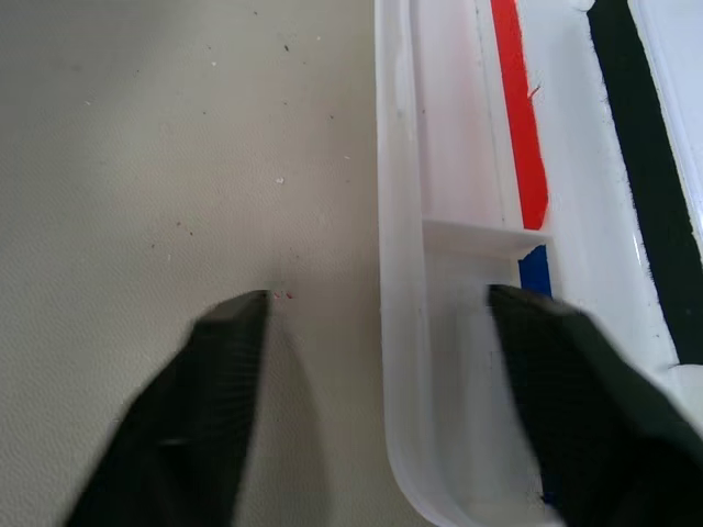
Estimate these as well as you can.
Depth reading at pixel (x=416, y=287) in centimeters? 9.5
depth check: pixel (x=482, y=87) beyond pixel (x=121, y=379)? yes
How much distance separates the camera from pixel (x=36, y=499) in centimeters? 8.6
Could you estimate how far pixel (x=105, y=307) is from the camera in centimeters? 10.3
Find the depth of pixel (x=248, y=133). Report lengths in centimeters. 12.6
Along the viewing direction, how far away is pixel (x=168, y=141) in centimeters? 12.1
